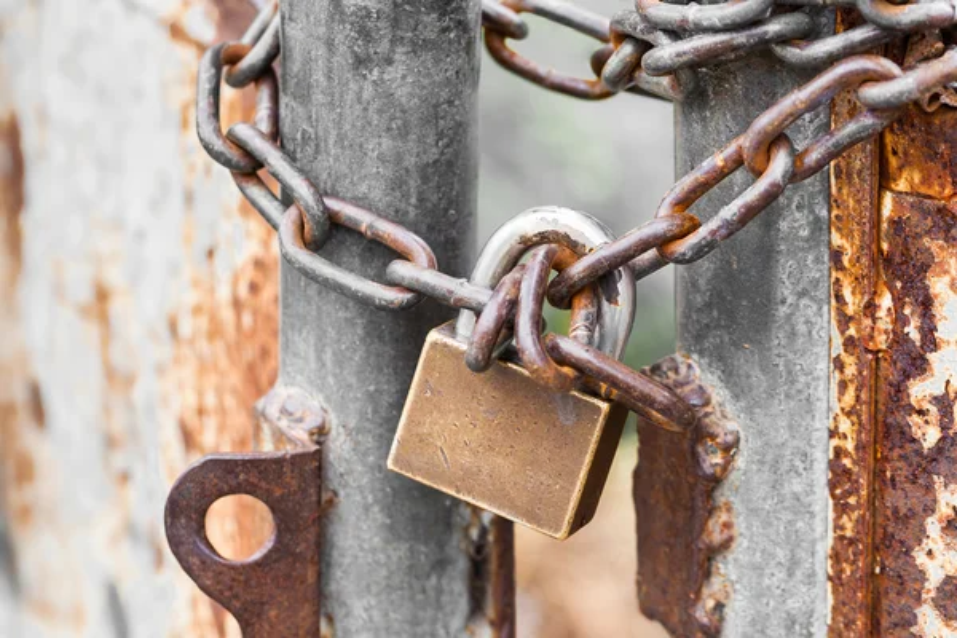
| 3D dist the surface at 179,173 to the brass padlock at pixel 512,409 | 0.211 meters. |
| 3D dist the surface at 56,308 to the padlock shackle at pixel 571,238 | 0.328 meters. |
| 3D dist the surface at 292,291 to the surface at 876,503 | 0.173 meters. |
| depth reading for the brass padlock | 0.532 meters. |
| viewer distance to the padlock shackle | 0.523 meters. |
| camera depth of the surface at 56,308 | 0.790 meters. |
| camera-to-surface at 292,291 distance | 0.575 meters. |
